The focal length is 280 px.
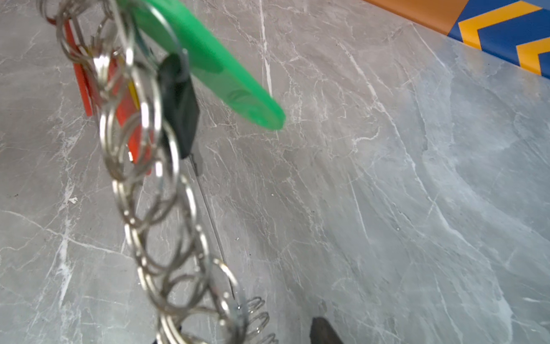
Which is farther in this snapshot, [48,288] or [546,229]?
[546,229]

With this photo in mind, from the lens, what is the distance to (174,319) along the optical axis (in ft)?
0.292

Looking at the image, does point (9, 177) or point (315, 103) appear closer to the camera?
point (9, 177)

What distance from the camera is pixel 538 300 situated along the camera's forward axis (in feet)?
0.810

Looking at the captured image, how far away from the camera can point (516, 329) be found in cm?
23.2

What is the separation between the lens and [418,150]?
320 mm

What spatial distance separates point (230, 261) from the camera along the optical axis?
0.230m

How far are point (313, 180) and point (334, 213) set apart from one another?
0.119ft

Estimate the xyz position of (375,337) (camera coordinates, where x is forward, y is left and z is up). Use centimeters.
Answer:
(21.5, -7.2, -11.4)

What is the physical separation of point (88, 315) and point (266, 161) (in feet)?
0.631

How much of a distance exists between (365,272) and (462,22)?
430 mm

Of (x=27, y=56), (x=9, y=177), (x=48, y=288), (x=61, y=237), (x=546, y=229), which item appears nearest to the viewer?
(x=48, y=288)

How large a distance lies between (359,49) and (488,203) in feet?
0.788

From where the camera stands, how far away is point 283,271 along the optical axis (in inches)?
9.12

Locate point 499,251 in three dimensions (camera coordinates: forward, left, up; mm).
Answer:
(266, -193, -64)

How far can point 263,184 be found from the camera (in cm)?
27.4

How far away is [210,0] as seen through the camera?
449 mm
